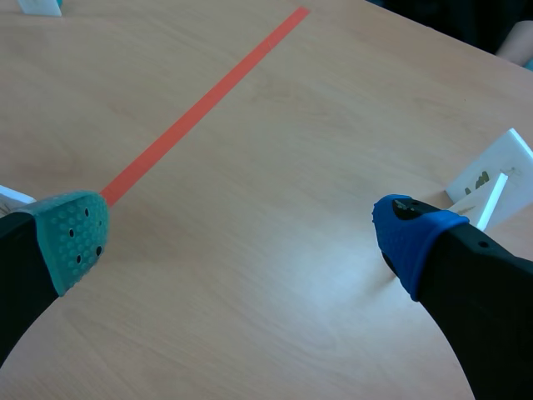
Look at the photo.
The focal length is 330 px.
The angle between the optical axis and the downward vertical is 29 deg.
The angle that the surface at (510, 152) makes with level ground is 87 deg.
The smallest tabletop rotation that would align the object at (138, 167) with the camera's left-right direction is 58 deg.
